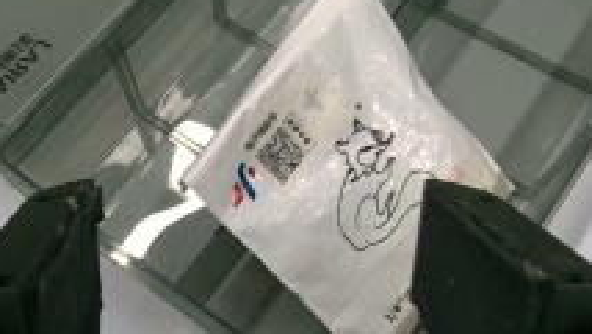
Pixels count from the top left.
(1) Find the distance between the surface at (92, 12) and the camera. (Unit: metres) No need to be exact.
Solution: 0.21 metres
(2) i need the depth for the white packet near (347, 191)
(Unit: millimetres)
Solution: 164 millimetres
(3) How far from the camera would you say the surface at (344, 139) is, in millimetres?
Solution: 164 millimetres
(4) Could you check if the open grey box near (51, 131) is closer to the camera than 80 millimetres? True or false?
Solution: false
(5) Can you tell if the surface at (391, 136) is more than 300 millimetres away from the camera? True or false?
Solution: false
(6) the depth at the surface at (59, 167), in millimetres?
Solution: 185 millimetres
